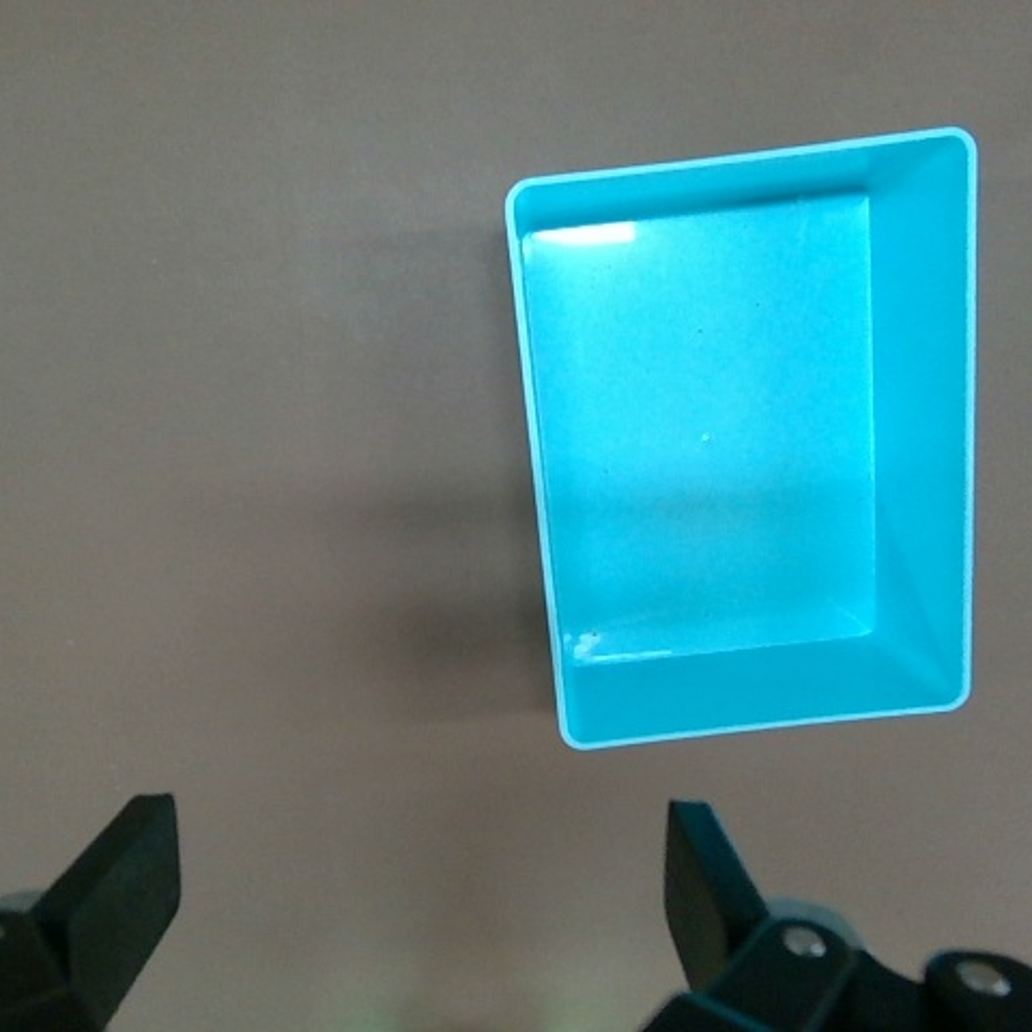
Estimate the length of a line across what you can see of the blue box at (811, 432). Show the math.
Actual size ≈ 25.5 cm
Opposite edges: (534, 462), (972, 416)
Size in the image = √((972 - 534)² + (462 - 416)²) = 440 px
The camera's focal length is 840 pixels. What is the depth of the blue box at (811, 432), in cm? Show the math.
Depth = focal length · actual size / size in the image = 840 · 25.5 / 440 = 48.7 cm
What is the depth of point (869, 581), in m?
0.57
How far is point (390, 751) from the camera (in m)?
0.60
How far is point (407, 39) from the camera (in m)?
0.50
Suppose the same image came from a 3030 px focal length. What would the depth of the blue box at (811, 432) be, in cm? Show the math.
Depth = focal length · actual size / size in the image = 3030 · 25.5 / 440 = 175.6 cm
